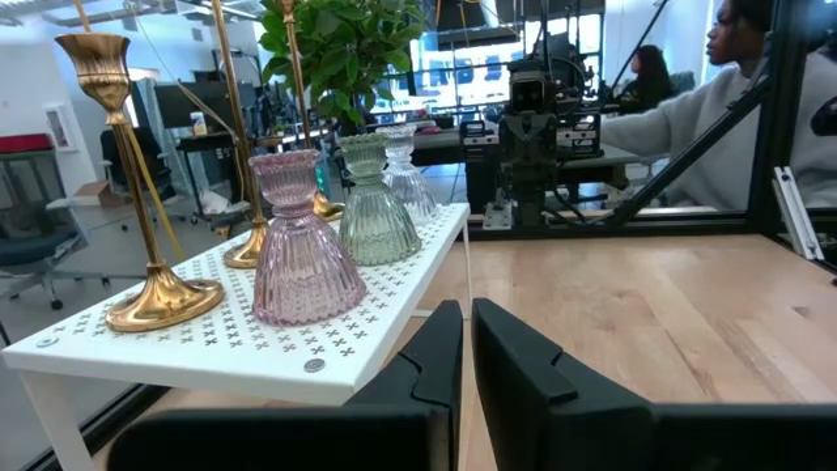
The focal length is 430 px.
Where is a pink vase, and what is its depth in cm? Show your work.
Location: (309, 283)
Edges: (304, 150), (310, 320)
Size in the image = √((310 − 304)² + (320 − 150)²) = 170 px
Physical size ≈ 9.3 cm
Depth = focal length × physical size ÷ size in the image = 430 × 9.3 ÷ 170 = 23.5 cm
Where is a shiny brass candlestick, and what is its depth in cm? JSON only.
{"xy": [173, 300], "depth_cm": 25.3}
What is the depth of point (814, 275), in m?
0.519
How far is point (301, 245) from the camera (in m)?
0.237
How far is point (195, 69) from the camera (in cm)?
499.3
